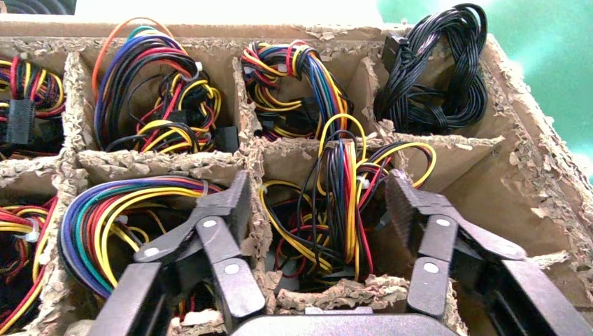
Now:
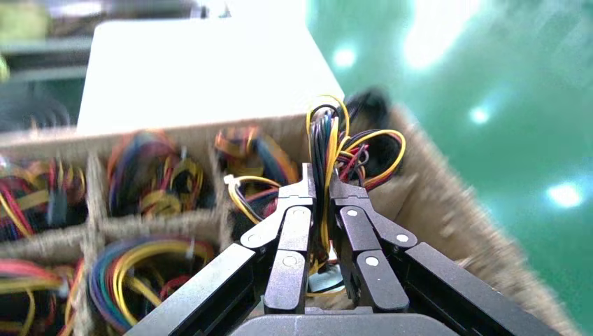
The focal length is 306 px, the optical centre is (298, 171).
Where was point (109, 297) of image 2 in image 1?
[88, 255]
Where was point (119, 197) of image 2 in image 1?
[108, 118]
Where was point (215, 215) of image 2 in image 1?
[238, 155]
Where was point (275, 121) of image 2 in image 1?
[326, 35]
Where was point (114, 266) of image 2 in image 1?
[96, 215]
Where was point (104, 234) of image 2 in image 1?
[86, 168]
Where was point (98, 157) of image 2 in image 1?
[81, 57]
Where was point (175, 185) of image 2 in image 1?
[184, 108]
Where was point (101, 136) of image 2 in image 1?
[82, 26]
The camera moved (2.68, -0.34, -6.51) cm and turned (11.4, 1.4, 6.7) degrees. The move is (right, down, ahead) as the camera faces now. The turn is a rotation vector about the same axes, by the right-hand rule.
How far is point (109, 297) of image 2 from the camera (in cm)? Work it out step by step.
Same point in image 1: (88, 255)
Lens distortion: small
Without the rotation = (88, 255) rotated by (-11.4, -1.4, -6.7) degrees = (73, 356)
Disparity in y = 356 − 297 = 59 px
Pixels from centre = 356 − 171 = 185 px
Depth = (focal length × move down − pixels from centre × move ahead) / disparity = (306 × (-0.34) − 185 × (-6.51)) / 59 = (-104.04 − (-1204.35)) / 59 = 1100.31 / 59 = 18.6 cm
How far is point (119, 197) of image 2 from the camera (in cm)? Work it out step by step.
Same point in image 1: (108, 118)
Lens distortion: small
Without the rotation = (108, 118) rotated by (-11.4, -1.4, -6.7) degrees = (98, 202)
Disparity in x = 98 − 119 = -21 px
Pixels from centre = 98 − 298 = -200 px
Depth = (focal length × move right − pixels from centre × move ahead) / disparity = (306 × 2.68 − (-200) × (-6.51)) / (-21) = (820.08 − 1302) / (-21) = -481.92 / (-21) = 22.9 cm
